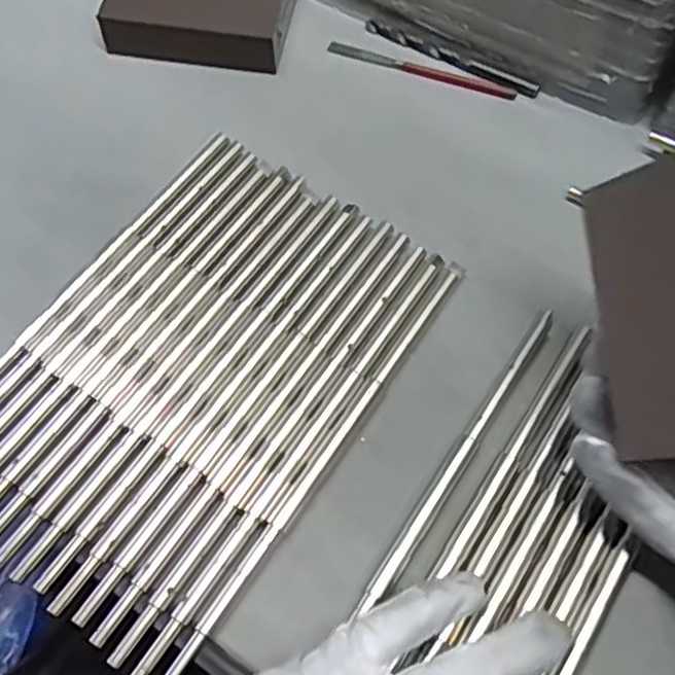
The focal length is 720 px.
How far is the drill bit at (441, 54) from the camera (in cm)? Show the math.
Opposite edges: (365, 23), (538, 93)
True size ≈ 10.5 cm
Apparent size = sqrt((538 - 365)^2 + (93 - 23)^2) = 187 px
Distance from the camera = focal length * true size / apparent size = 720 * 10.5 / 187 = 40.4 cm
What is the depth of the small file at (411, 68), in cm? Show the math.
Opposite edges: (328, 46), (516, 96)
True size ≈ 10.8 cm
Apparent size = sqrt((516 - 328)^2 + (96 - 46)^2) = 195 px
Distance from the camera = focal length * true size / apparent size = 720 * 10.8 / 195 = 39.9 cm
